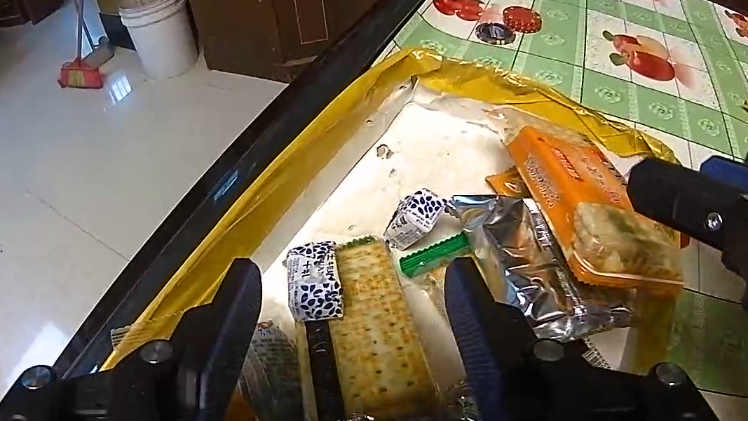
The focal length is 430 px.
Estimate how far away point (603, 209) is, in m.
0.145
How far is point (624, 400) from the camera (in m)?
0.060
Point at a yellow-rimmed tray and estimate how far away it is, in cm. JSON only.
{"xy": [303, 144], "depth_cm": 20.9}
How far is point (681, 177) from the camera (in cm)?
9.8
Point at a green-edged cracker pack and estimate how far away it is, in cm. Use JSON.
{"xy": [377, 327], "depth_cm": 15.2}
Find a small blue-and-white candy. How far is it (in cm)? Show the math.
Location: (314, 281)
Endpoints: (286, 284), (340, 279)
Size in the image = √((340 - 286)² + (284 - 279)²) = 54 px
True size ≈ 2.1 cm
Depth = focal length · true size / size in the image = 430 · 2.1 / 54 = 16.7 cm
